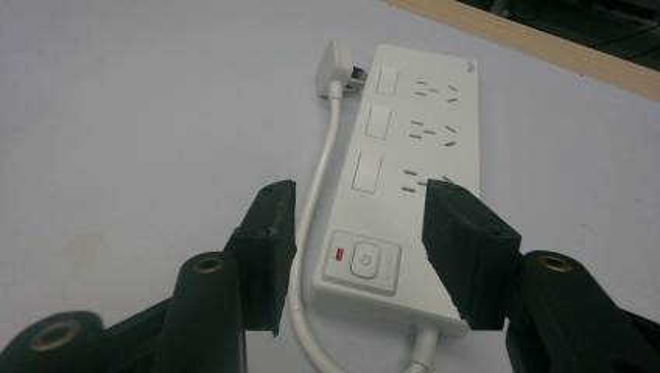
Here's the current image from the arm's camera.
**Question:** Suppose the image is rotated 180 degrees. Which of the power strip or the power button at (363,260) would end up nearer the bottom edge?
**Answer:** the power strip

**Question:** Suppose the picture is drawn on a screen starting at its top row. Which shows up first, the power strip or the power button at (363,260)?
**Answer:** the power strip

